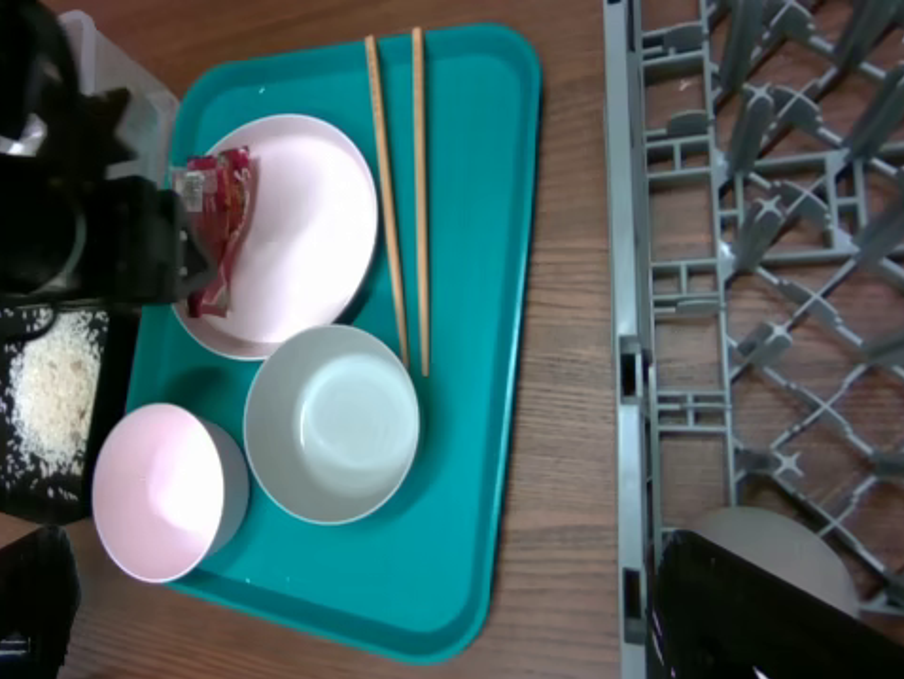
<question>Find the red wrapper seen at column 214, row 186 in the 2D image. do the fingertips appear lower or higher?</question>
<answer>lower</answer>
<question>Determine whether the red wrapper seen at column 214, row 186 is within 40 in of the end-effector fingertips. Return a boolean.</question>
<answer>true</answer>
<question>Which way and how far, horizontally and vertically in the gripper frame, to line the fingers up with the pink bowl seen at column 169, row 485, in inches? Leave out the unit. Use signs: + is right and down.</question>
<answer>(-5.9, 8.9)</answer>
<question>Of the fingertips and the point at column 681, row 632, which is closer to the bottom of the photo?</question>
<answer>the point at column 681, row 632</answer>
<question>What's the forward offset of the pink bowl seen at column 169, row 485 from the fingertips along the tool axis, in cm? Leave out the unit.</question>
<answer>30.6</answer>
